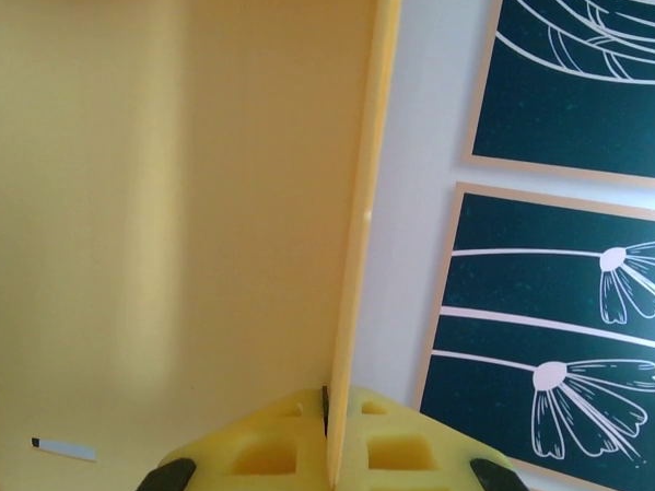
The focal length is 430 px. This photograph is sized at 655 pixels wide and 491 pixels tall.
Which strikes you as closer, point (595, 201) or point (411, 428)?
point (411, 428)

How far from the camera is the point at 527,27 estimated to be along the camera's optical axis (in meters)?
0.465

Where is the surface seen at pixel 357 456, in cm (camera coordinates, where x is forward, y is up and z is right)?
(6.6, -3.2, 0.5)

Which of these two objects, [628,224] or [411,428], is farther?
[628,224]

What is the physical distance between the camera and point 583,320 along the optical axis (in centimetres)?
48.3

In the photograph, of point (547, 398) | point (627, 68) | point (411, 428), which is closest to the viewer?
point (411, 428)

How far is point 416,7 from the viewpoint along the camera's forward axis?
0.490m

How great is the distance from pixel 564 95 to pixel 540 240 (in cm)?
15.5

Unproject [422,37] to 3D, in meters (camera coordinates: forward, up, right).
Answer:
(0.494, 0.235, 0.108)

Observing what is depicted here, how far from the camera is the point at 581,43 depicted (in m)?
0.452

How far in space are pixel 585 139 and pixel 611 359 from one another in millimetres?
243

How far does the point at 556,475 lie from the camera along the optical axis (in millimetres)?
512

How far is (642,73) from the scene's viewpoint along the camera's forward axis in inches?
17.34

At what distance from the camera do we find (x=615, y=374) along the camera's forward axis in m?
0.479

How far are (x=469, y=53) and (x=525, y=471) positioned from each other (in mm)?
499

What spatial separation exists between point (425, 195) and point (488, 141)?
90 mm

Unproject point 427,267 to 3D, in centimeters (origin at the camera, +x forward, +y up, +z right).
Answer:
(52.5, -2.7, 12.0)

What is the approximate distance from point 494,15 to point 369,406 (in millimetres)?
512

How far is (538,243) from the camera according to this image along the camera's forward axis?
19.16 inches

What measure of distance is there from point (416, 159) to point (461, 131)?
59mm

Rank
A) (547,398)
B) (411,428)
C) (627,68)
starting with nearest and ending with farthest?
1. (411,428)
2. (627,68)
3. (547,398)

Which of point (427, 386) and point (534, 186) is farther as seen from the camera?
point (427, 386)

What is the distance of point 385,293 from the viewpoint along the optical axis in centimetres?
54.3
